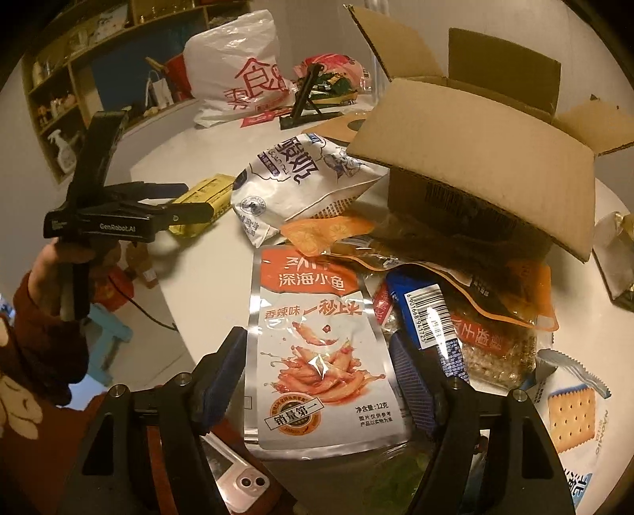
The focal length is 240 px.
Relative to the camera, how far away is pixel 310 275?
5.65 inches

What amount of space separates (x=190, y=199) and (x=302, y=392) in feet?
0.728

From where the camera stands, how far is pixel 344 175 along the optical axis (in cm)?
17.5

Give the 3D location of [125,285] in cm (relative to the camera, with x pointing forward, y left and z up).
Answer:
(117.1, 118.8, -10.1)

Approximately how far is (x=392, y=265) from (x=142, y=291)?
5.130ft

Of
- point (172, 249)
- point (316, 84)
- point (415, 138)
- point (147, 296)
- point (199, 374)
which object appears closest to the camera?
point (199, 374)

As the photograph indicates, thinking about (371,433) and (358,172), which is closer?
(371,433)

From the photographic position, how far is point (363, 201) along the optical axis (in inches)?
8.55

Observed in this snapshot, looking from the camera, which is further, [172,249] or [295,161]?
[172,249]

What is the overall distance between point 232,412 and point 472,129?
0.626 feet

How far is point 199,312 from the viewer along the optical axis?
0.158 metres

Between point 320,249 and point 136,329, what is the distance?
1.404 meters

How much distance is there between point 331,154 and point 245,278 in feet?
0.363

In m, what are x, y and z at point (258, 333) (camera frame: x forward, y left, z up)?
(0.114, 0.028, -0.031)

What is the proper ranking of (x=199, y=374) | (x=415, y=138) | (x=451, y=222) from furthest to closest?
(x=451, y=222), (x=415, y=138), (x=199, y=374)

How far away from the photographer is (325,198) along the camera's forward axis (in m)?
0.189

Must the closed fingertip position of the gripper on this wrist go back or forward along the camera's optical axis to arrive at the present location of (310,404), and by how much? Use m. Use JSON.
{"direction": "back", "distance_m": 0.038}

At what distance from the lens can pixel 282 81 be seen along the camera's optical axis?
50.9 centimetres

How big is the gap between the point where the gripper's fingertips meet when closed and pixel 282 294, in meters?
0.030

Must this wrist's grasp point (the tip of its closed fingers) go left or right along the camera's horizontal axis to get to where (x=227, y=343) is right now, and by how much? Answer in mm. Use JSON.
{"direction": "left", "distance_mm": 40}

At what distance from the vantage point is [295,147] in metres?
0.168

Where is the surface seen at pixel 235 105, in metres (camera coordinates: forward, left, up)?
(0.499, 0.209, 0.424)

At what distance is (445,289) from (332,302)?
2.67 inches

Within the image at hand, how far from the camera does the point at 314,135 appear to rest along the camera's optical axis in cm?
16.8

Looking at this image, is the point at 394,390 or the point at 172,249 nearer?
the point at 394,390

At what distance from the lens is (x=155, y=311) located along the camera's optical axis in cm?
111.9

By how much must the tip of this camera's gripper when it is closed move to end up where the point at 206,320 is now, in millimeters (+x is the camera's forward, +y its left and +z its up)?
(24, 77, 2)
